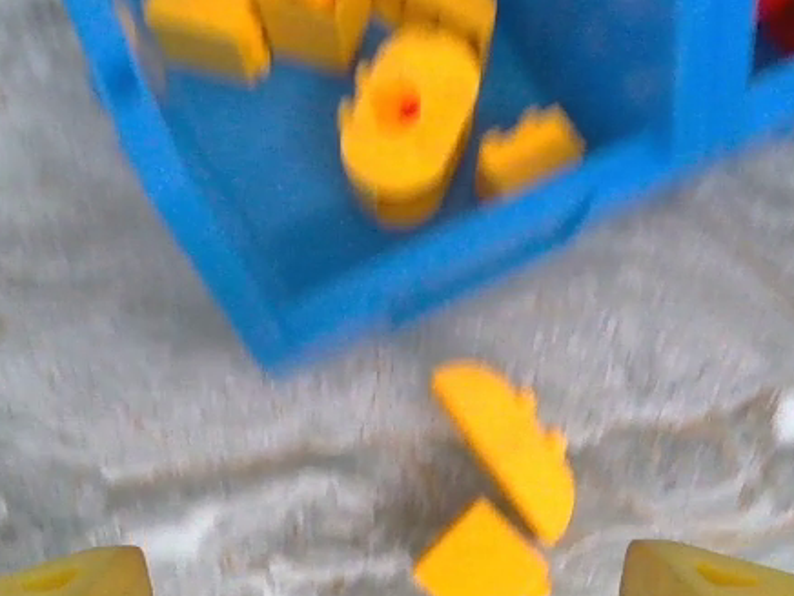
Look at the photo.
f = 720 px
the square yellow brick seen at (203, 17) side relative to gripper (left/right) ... left
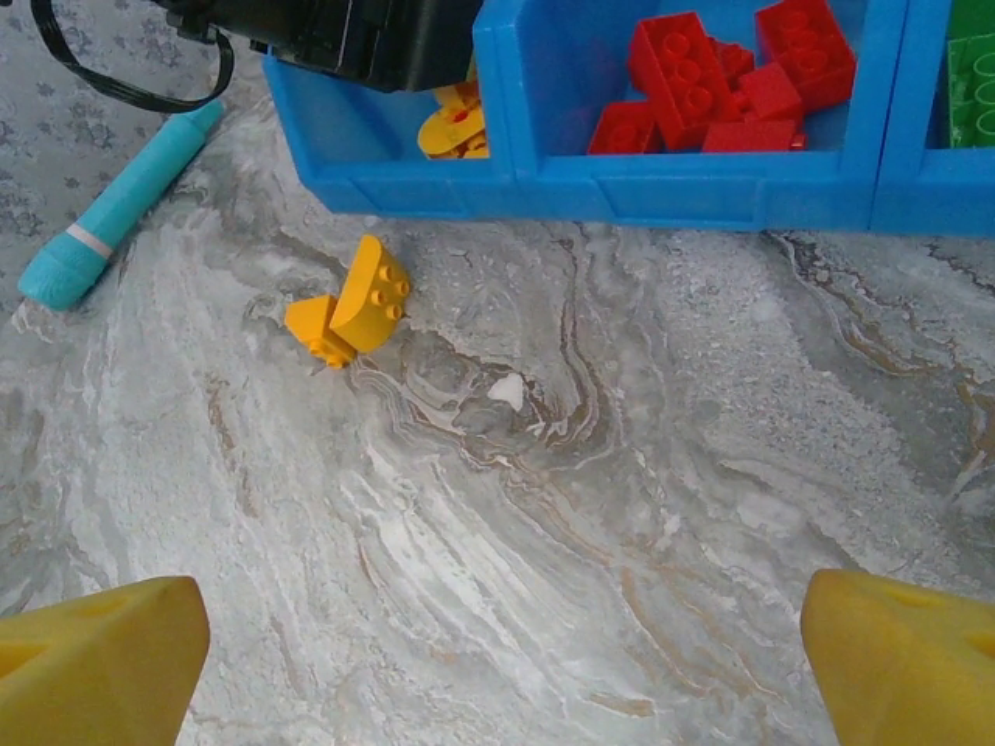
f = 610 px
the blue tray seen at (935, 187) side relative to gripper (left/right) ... right
